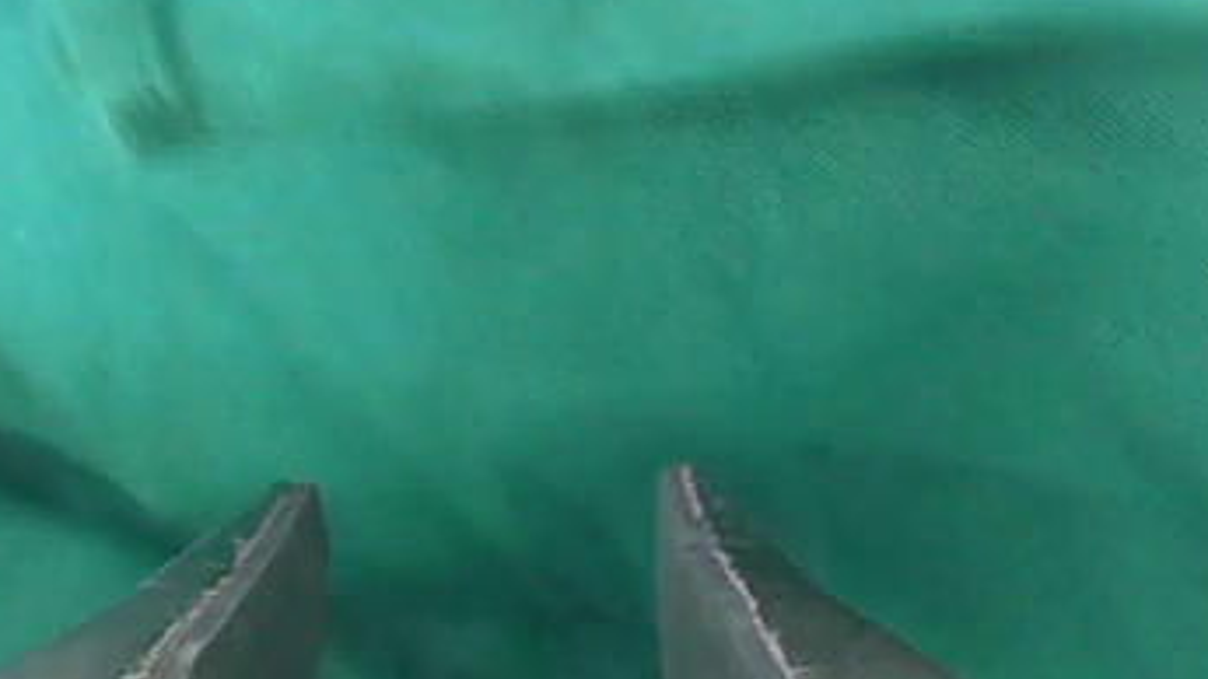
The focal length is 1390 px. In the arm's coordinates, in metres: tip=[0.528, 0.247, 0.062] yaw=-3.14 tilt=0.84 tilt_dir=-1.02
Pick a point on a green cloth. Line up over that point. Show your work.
Green cloth: pixel (306, 26)
Spot straight below the gripper: (626, 433)
Error right in the picture ~ -0.042 m
Error up in the picture ~ 0.052 m
Picture right, in the arm's axes = (cos(yaw), sin(yaw)) = (cos(-3.14), sin(-3.14)) = (-1.000, -0.002)
Picture up, in the arm's axes = (-sin(yaw), cos(yaw)) = (0.002, -1.000)
Move = error right * picture right + error up * picture up = -0.042 * (-1.000, -0.002) + 0.052 * (0.002, -1.000) = (0.042, -0.052) m
Goal = tip + move = (0.528, 0.247) + (0.042, -0.052) = (0.570, 0.195) m
Distance to move = sqrt(0.042**2 + (-0.052)**2) = 0.067 m
Lined up already (within 0.02 m)? 0.067 >= 0.02, so no
